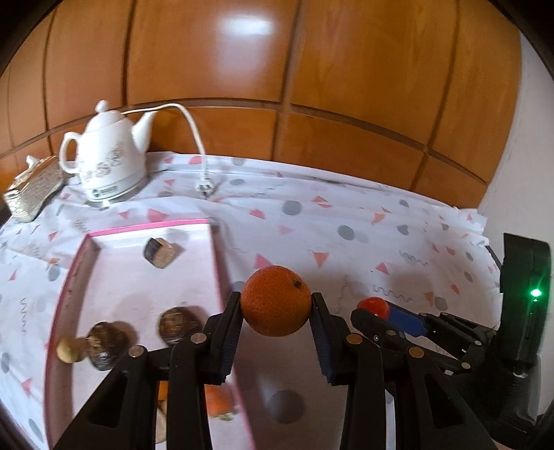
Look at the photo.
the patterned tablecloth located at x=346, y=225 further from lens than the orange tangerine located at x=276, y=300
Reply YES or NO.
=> YES
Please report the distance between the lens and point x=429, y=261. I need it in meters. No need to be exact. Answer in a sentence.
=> Point x=429, y=261 is at a depth of 0.32m.
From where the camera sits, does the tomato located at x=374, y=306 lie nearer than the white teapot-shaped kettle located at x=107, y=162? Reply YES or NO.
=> YES
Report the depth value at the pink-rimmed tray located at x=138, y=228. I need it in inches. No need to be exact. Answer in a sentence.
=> The distance between the lens and the pink-rimmed tray located at x=138, y=228 is 9in.
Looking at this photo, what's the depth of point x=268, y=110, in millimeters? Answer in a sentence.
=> The estimated depth of point x=268, y=110 from the camera is 377mm.
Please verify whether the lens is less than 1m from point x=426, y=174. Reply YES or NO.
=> YES
